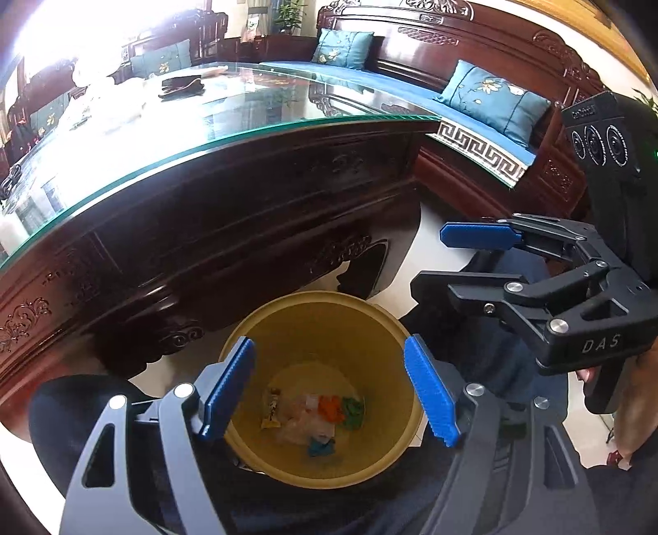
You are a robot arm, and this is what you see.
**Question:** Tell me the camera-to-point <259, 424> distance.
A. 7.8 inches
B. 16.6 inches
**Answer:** B.

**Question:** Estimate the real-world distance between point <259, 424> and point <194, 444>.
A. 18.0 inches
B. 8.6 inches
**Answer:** A.

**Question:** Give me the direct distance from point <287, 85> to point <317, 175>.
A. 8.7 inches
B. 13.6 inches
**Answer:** A.

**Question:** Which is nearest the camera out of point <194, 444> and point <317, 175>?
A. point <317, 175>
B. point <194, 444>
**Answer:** B.

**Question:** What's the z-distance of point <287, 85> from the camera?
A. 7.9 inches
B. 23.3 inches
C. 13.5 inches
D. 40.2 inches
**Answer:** C.

